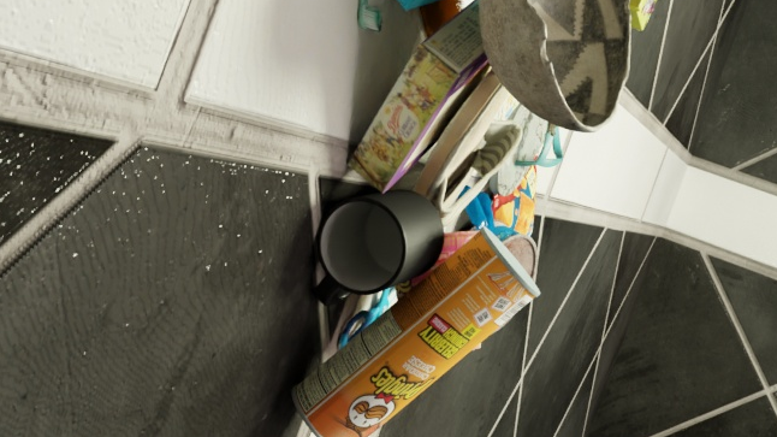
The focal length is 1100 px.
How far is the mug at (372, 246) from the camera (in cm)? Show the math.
Endpoints: (316, 246), (442, 246)
Actual size ≈ 10.5 cm
Size in pixels = 442 - 316 = 126 px
Distance = focal length · actual size / size in pixels = 1100 · 10.5 / 126 = 91.7 cm
